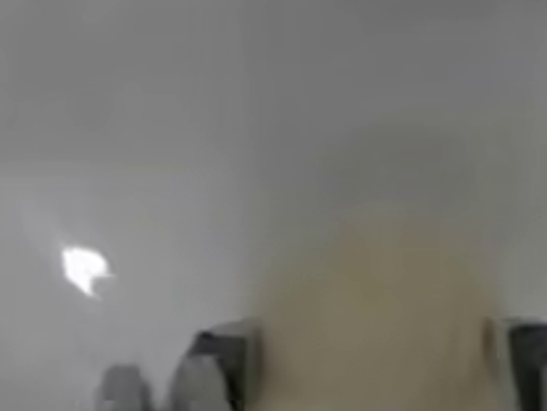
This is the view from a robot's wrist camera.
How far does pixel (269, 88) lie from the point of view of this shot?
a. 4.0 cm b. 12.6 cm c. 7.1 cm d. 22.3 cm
d

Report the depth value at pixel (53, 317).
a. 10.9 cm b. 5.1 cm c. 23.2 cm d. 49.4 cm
c

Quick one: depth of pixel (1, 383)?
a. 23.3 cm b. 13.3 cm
a

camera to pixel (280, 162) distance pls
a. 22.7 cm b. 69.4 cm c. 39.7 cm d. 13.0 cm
a

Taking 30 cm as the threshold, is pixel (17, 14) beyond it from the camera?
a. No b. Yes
a

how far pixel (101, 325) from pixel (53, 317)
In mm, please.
12 mm

